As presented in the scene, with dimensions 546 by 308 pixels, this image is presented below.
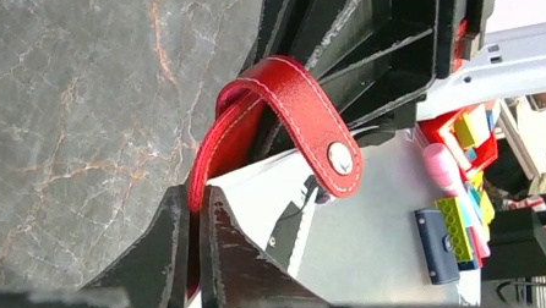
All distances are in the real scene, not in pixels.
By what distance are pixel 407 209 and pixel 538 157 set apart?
813mm

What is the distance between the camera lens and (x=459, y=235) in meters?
0.85

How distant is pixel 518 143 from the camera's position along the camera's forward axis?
1423 mm

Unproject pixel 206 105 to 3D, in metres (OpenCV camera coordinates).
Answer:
(-0.063, -0.045, 0.484)

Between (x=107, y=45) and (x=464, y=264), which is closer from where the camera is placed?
(x=107, y=45)

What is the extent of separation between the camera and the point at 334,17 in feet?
0.53

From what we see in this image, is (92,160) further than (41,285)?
Yes

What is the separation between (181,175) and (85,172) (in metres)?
0.10

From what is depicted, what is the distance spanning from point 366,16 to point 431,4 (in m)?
0.02

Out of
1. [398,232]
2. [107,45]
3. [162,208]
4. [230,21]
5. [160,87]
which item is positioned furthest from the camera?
[398,232]

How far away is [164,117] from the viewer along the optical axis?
17.12 inches

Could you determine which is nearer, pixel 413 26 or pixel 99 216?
pixel 413 26

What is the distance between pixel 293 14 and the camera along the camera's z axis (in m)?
0.18

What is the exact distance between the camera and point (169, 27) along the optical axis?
0.47 meters

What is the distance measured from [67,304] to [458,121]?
3.062ft

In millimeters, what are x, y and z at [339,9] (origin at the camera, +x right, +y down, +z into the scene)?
(20, -44, 162)

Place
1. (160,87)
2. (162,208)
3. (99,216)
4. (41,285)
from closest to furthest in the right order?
(162,208)
(41,285)
(99,216)
(160,87)

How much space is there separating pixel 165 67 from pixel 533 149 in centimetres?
123.6

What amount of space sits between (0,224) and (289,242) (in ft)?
0.97

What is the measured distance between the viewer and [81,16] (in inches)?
15.19

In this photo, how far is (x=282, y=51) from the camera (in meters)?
0.18

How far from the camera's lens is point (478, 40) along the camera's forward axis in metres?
0.20

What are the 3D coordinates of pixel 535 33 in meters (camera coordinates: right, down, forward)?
(0.208, -0.098, 0.451)
